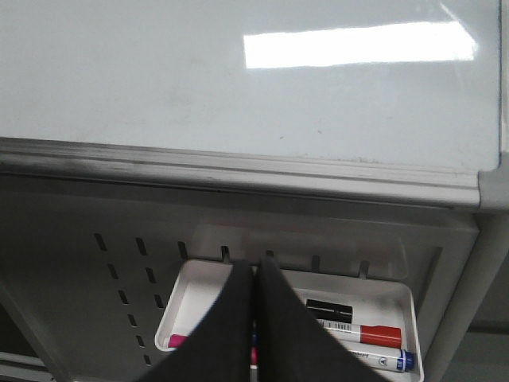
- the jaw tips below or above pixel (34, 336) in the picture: above
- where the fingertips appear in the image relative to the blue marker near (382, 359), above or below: above
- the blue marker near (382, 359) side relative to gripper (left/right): right
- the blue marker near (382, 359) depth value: 295 millimeters
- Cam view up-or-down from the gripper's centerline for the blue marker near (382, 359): down
